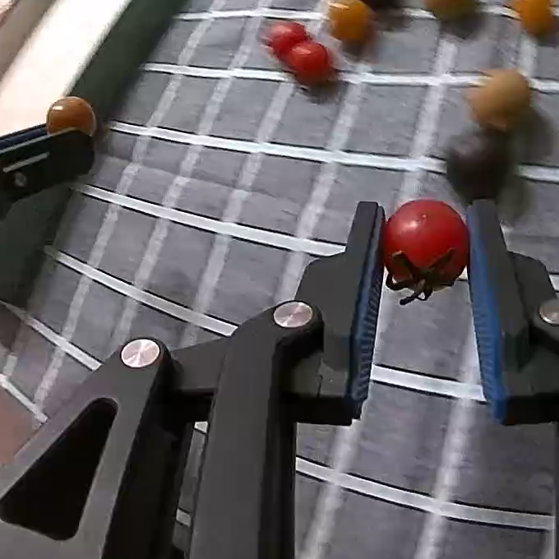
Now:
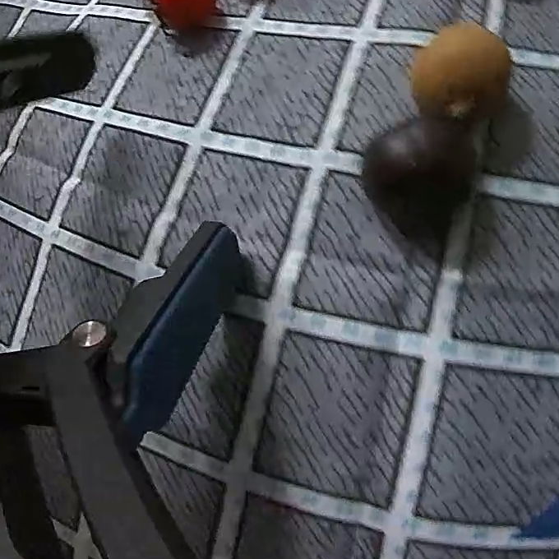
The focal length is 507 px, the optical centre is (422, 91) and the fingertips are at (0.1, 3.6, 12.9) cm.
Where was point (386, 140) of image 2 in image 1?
[457, 149]
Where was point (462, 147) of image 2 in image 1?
[505, 149]
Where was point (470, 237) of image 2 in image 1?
[515, 205]
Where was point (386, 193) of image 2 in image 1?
[461, 183]
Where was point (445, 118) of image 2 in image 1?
[494, 132]
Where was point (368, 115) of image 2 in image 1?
[445, 133]
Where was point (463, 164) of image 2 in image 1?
[505, 160]
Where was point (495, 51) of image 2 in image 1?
[521, 87]
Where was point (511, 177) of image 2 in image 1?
[537, 166]
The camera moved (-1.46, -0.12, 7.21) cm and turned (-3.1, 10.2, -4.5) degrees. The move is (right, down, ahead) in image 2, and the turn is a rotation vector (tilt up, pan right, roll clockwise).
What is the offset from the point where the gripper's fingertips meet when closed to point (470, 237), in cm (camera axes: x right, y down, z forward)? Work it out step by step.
Match in image 1: (515, 205)
Lens distortion: small
Corrected for the turn = (515, 205) rotated by (3.1, -10.2, 4.5) degrees = (415, 178)
Shift in y = 178 - 237 = -59 px
Pixels from centre = 178 - 91 = 87 px
Depth = (focal length * move down - pixels from centre * move ahead) / shift = (507 * (-0.12) - 87 * 7.21) / (-59) = (-60.84 - 627.27) / (-59) = -688.11 / (-59) = 11.7 cm
Right of the camera ~ 1.2 cm
Down from the camera ~ 3.5 cm
From the fingertips = (right, down, depth) - fingertips = (1.2, 3.5, 11.7) - (0.1, 3.6, 12.9) = (1.1, -0.1, -1.2) cm
Is that point where the fingertips would close? yes
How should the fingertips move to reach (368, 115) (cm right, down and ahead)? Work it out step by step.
Match in image 1: (445, 133)
Lens distortion: small
Corrected for the turn = (445, 133) rotated by (3.1, -10.2, 4.5) degrees = (352, 104)
Shift in x = 352 - 368 = -16 px
Pixels from centre = 352 - 422 = -70 px
Depth = (focal length * move right - pixels from centre * move ahead) / shift = (507 * (-1.46) - (-70) * 7.21) / (-16) = (-740.22 - (-504.7)) / (-16) = -235.52 / (-16) = 14.7 cm
Right of the camera = (x - centre x) * depth / focal length = (368 - 422) * 14.7 / 507 = -1.6 cm
Down from the camera = (y - centre y) * depth / focal length = (115 - 91) * 14.7 / 507 = 0.7 cm
From the fingertips = (right, down, depth) - fingertips = (-1.6, 0.7, 14.7) - (0.1, 3.6, 12.9) = (-1.7, -2.9, 1.8) cm
Is that point where the fingertips would close? no
